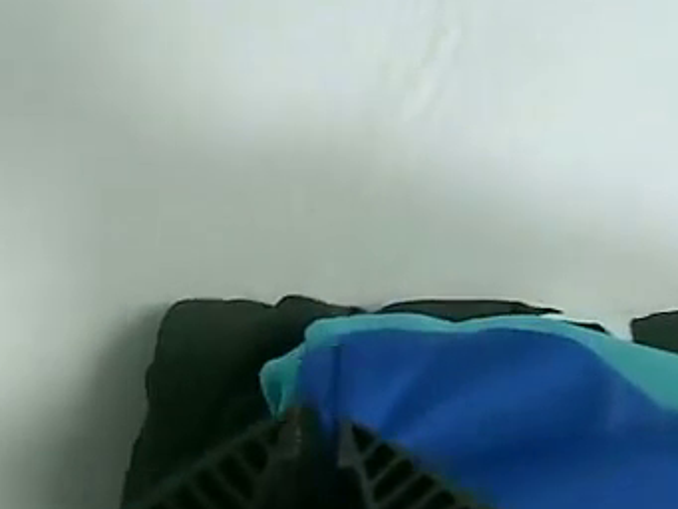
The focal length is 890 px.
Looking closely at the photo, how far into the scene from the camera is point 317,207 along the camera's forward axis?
20.2cm

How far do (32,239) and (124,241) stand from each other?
18 millimetres

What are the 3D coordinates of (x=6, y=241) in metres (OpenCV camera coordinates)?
(-0.069, -0.003, 0.189)

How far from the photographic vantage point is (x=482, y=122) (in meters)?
0.210

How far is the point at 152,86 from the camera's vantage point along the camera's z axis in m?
0.195

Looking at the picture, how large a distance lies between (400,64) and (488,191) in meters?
0.035

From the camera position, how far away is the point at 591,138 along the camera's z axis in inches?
8.49

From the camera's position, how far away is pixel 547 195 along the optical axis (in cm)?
21.3

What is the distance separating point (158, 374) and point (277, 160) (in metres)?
0.056

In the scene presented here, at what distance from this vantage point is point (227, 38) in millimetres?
198

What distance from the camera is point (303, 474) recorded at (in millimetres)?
124

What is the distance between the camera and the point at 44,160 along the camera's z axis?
190 millimetres

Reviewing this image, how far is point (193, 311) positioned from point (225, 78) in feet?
0.172

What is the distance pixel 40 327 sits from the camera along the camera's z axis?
0.625ft

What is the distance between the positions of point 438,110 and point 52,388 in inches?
4.14

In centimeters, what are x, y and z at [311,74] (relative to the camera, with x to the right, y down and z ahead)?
(-0.6, -4.0, 20.2)

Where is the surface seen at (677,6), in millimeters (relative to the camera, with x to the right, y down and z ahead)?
(82, -60, 220)

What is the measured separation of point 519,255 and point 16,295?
113 mm
